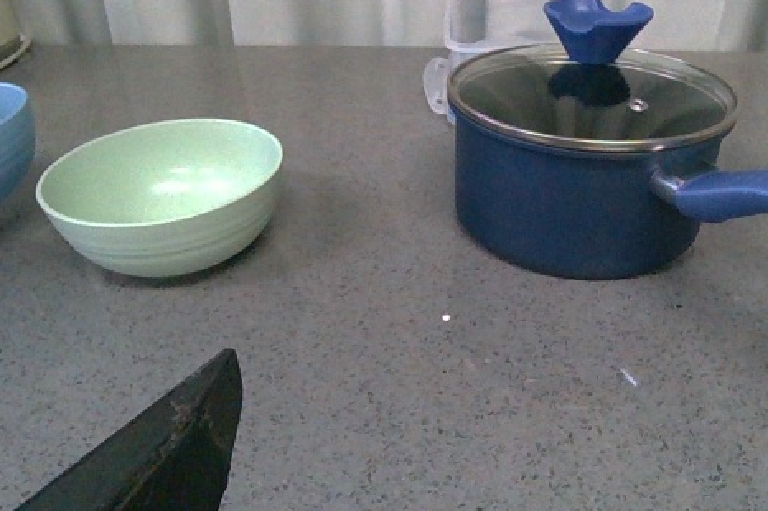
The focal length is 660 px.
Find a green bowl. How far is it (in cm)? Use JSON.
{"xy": [157, 200], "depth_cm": 43.1}
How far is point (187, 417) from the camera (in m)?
0.081
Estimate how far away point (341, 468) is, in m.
0.271
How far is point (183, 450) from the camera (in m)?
0.080
